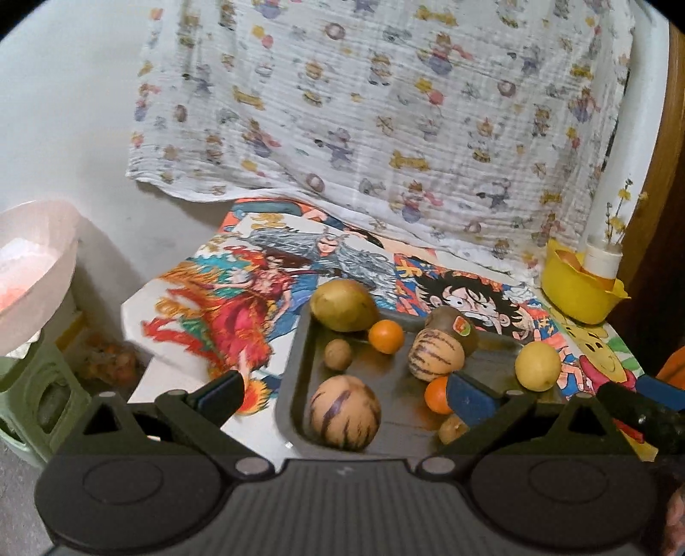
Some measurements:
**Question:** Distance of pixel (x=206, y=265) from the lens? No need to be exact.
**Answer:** 13 in

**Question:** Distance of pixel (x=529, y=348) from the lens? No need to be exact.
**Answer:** 12 in

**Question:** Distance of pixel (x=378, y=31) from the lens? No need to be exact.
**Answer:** 15 in

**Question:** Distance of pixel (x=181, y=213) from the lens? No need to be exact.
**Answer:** 24 in

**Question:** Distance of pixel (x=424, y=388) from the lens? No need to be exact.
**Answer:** 11 in

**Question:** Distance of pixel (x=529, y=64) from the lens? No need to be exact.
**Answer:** 15 in

